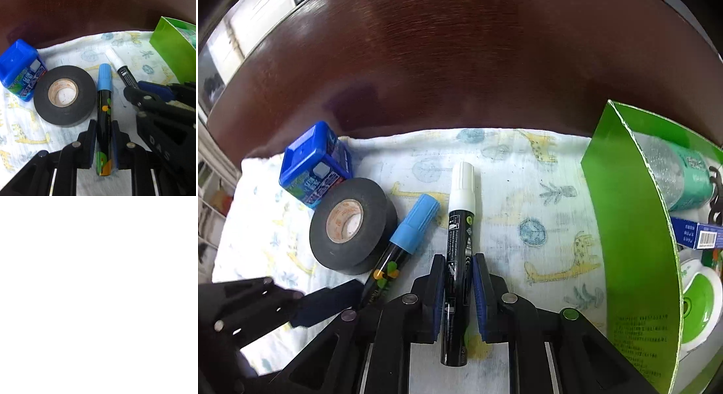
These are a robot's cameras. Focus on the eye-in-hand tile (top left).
Operator: how wide would u say the blue-capped black marker at <104, 93> is
I need it in centimetres.
Robot: 1.5
Operator: Need depth of the black tape roll at <64, 96> from the camera. I need it in centimetres.
Robot: 13.2
